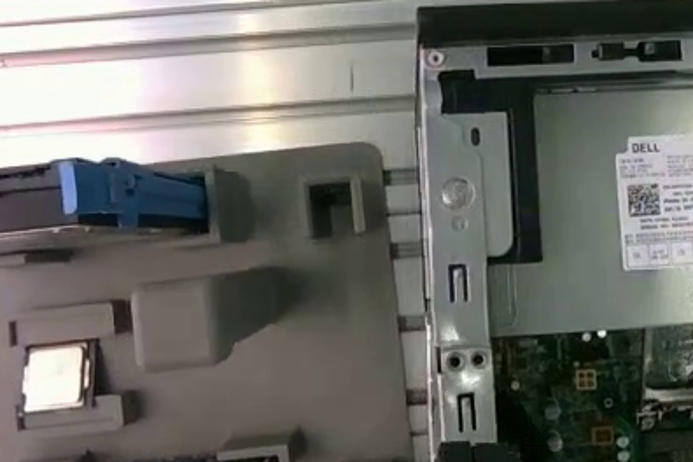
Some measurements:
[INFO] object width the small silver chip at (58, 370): 3.4 cm.
